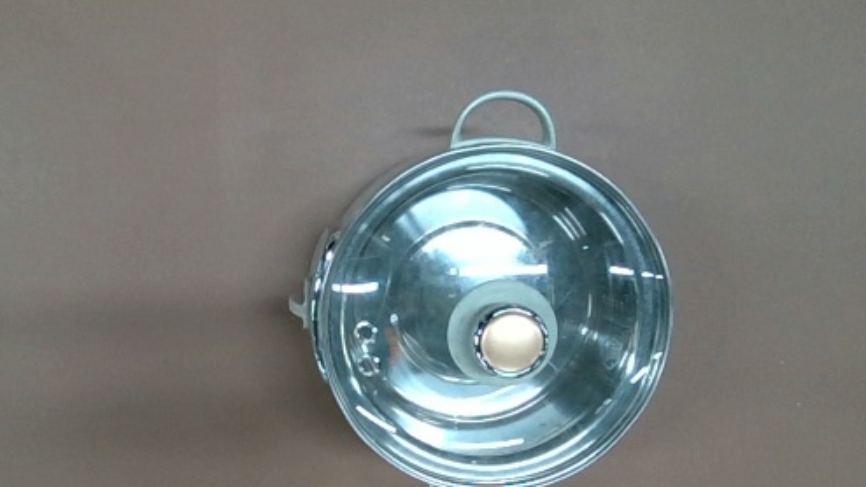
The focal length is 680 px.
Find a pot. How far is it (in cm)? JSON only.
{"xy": [500, 333], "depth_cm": 40.9}
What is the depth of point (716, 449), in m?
0.615
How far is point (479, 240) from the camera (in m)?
0.550
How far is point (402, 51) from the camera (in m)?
0.558
